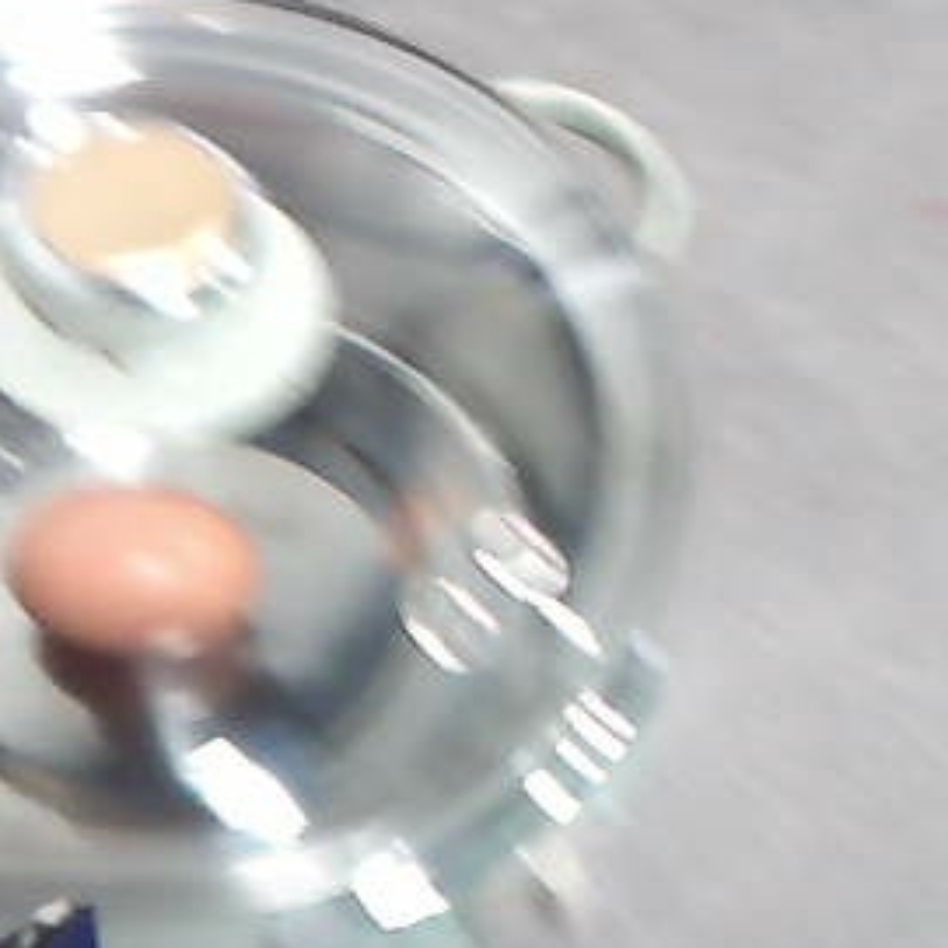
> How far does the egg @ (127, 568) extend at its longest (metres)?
0.05
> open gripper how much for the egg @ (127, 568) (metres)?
0.04
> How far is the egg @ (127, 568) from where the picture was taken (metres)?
0.33
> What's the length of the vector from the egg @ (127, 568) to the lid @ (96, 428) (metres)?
0.03
